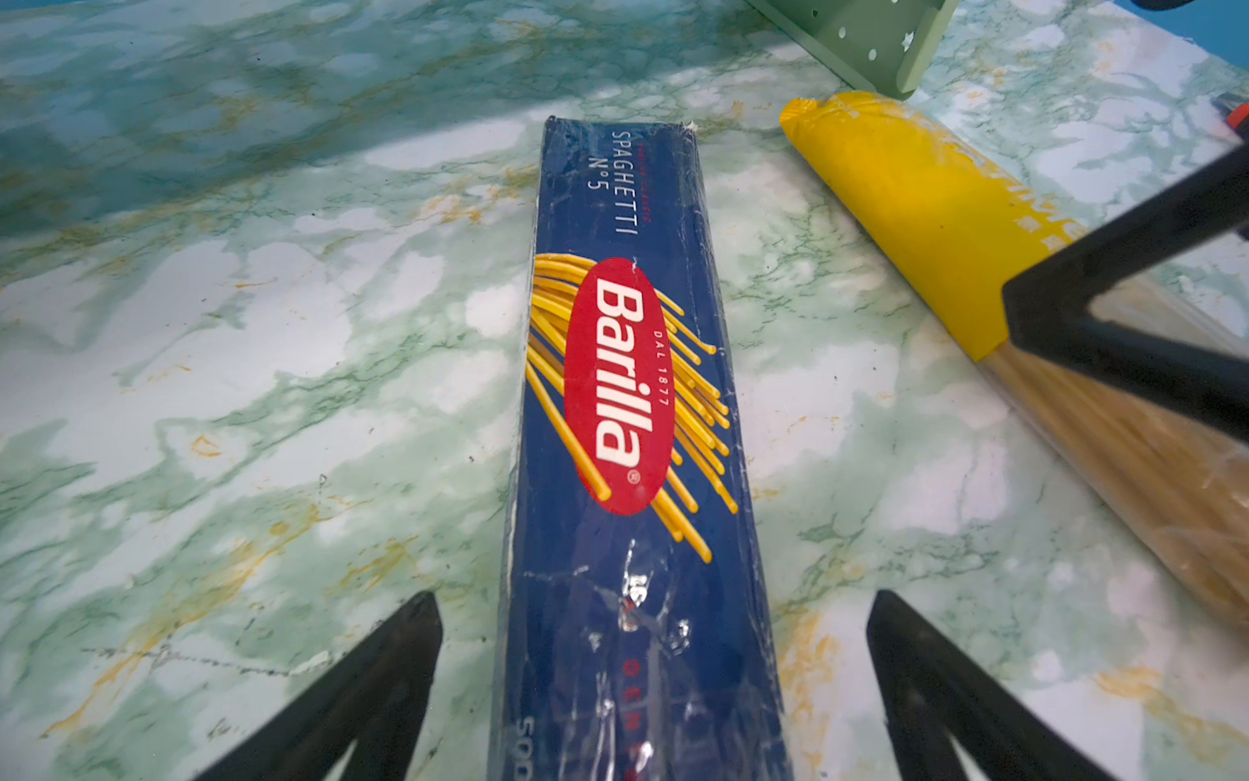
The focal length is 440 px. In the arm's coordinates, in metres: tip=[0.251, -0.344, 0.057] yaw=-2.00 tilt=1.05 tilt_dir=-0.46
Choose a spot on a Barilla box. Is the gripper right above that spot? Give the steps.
Barilla box: pixel (639, 690)
Going straight down, the gripper lands at: (647, 616)
Error right in the picture ≈ -0.002 m
Error up in the picture ≈ -0.012 m
Picture right, in the arm's axes = (cos(yaw), sin(yaw)) = (cos(-2.00), sin(-2.00)) = (-0.416, -0.909)
Picture up, in the arm's axes = (-sin(yaw), cos(yaw)) = (0.909, -0.416)
Move = error right × picture right + error up × picture up = -0.002 × (-0.416, -0.909) + (-0.012) × (0.909, -0.416) = (-0.010, 0.007) m
Goal = tip + move = (0.251, -0.344) + (-0.010, 0.007) = (0.241, -0.337) m
Distance to move = √((-0.010)² + 0.007²) = 0.012 m
Lined up (within 0.02 m)? 0.012 < 0.02, so yes
